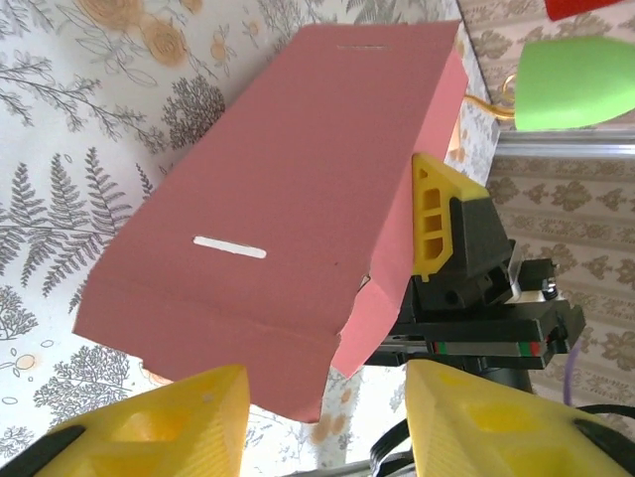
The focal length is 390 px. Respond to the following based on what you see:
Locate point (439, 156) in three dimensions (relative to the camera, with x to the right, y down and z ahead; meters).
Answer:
(0.067, -0.046, 0.217)

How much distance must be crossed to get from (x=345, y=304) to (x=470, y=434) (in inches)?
3.30

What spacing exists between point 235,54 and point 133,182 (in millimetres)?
130

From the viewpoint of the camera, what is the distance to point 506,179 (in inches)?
34.95

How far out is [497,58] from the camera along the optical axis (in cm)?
69.2

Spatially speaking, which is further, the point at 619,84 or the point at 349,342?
the point at 619,84

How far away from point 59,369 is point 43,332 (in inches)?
1.08

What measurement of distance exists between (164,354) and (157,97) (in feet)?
0.60

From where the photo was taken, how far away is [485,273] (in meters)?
0.18

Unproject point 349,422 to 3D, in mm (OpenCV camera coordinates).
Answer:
(41, 258, 542)

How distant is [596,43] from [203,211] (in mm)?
355

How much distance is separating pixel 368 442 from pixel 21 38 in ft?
2.04

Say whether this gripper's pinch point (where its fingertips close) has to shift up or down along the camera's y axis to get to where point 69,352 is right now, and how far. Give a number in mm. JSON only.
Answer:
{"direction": "down", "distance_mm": 37}

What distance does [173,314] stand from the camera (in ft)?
0.52

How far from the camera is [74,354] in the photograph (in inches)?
9.68

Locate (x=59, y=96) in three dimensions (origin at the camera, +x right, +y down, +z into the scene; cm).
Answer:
(-14.9, -8.1, 21.7)

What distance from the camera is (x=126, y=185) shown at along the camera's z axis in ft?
0.84

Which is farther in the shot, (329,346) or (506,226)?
(506,226)

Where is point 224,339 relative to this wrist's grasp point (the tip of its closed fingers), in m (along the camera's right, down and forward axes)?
(-0.039, 0.004, 0.054)

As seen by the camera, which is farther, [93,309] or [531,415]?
[93,309]

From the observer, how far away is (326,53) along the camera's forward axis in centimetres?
26.3

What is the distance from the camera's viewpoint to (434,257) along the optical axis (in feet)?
0.57

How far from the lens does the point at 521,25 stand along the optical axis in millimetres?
614

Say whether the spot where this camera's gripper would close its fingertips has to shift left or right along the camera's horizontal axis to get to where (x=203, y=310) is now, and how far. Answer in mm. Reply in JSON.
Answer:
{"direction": "left", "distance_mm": 49}

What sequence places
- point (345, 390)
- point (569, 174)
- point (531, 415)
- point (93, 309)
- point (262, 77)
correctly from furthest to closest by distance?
1. point (569, 174)
2. point (345, 390)
3. point (262, 77)
4. point (93, 309)
5. point (531, 415)

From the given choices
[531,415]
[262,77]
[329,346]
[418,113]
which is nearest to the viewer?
[531,415]

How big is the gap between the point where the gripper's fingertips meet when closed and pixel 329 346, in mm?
42
